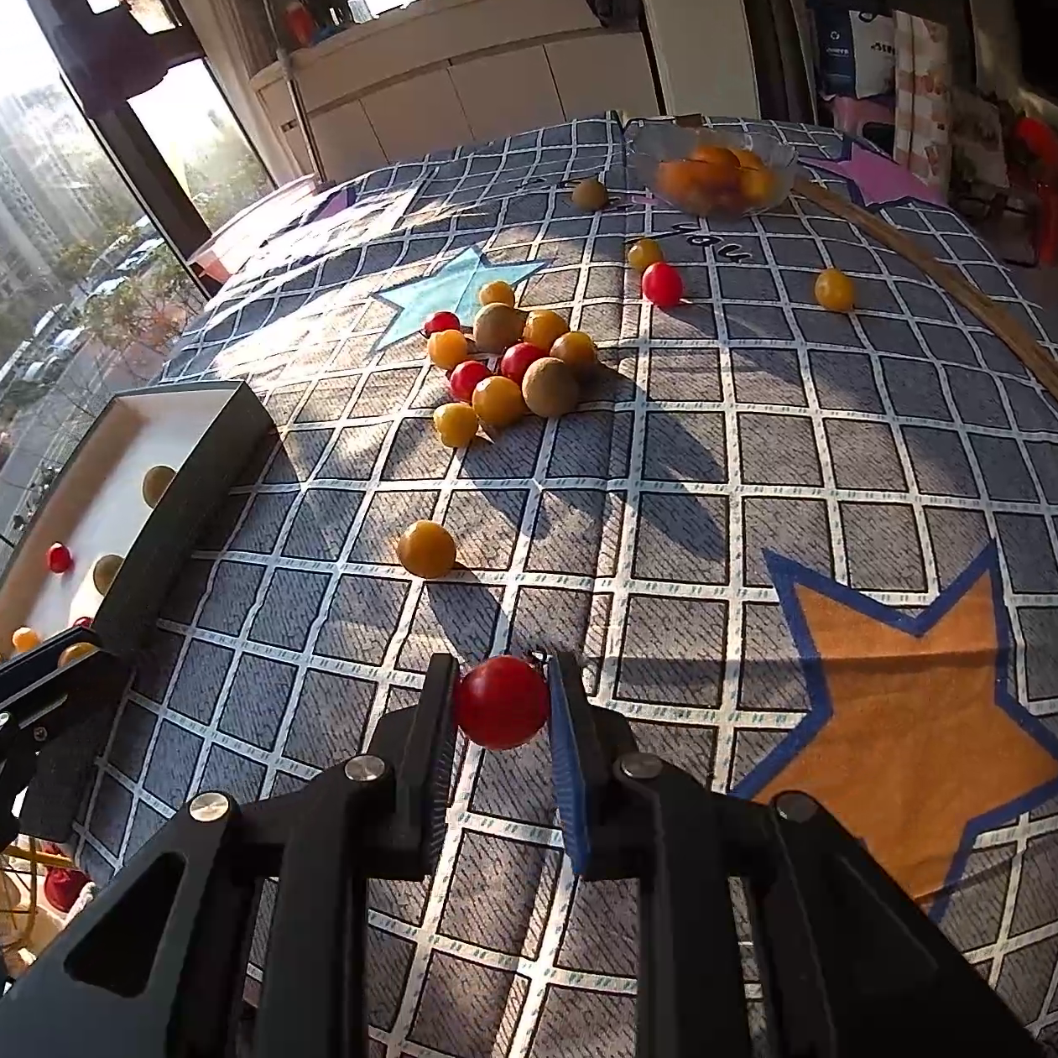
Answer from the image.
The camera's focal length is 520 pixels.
[INFO] width (the red tomato at (500, 700)): 2.2 cm
